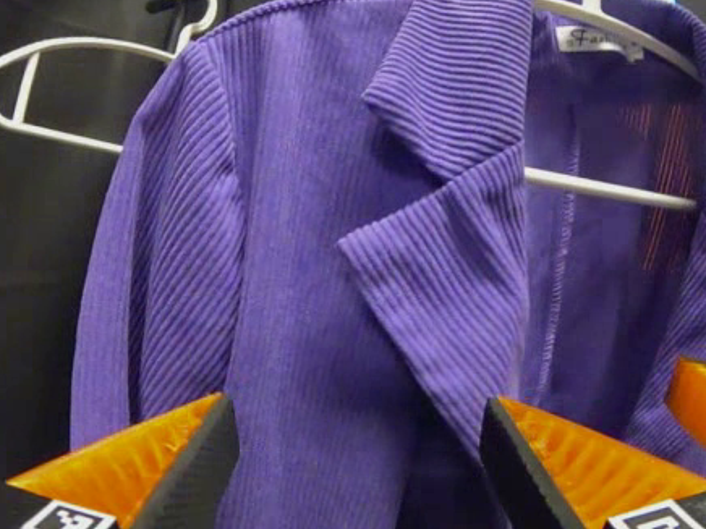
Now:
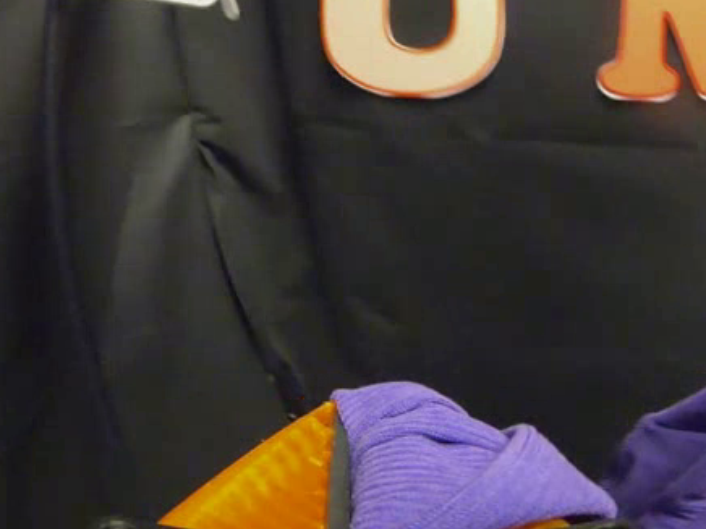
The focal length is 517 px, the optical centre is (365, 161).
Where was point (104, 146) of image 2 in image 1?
hidden
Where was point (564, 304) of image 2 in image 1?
hidden
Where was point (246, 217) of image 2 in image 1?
hidden
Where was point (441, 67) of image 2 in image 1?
hidden
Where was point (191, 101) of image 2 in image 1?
hidden
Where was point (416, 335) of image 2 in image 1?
hidden
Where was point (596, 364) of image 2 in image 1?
hidden
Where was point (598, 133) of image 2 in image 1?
hidden
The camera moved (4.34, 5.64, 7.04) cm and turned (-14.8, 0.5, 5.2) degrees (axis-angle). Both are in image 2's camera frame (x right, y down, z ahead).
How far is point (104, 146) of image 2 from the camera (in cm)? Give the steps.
Match in image 1: hidden, so can't triangulate
Depth ~ 70.5 cm
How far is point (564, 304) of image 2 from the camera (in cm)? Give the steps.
Match in image 1: hidden, so can't triangulate
Depth ~ 69.3 cm
